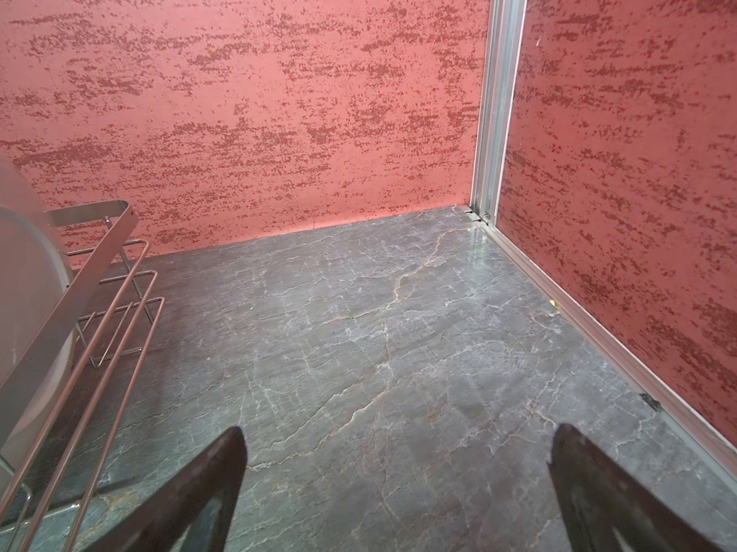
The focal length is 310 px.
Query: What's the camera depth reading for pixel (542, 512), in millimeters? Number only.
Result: 171
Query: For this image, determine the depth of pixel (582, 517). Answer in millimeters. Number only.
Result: 74
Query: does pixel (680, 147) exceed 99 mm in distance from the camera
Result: yes
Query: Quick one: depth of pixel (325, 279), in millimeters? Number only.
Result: 358
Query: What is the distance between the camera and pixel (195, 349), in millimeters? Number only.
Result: 297
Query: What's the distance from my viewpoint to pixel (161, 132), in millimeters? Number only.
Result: 384
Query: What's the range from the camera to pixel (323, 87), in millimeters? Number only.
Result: 389
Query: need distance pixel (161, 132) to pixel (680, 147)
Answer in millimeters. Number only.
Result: 516
